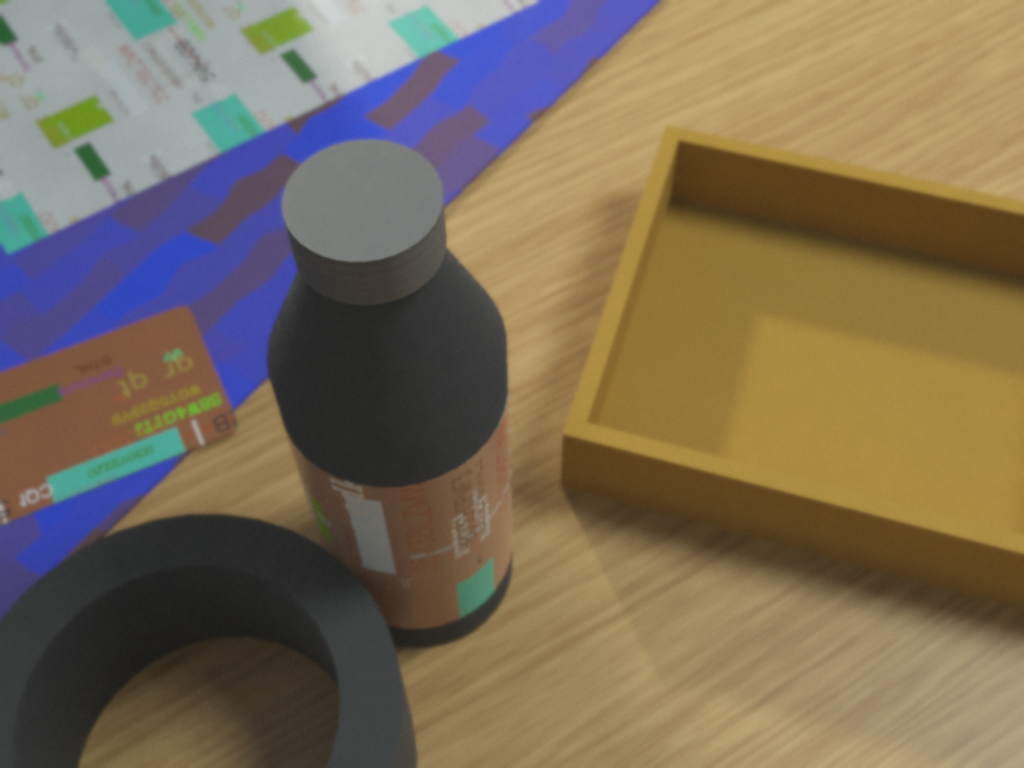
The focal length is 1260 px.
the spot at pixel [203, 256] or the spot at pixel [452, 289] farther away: the spot at pixel [203, 256]
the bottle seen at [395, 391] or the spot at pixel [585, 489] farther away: the spot at pixel [585, 489]
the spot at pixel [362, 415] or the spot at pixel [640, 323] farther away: the spot at pixel [640, 323]
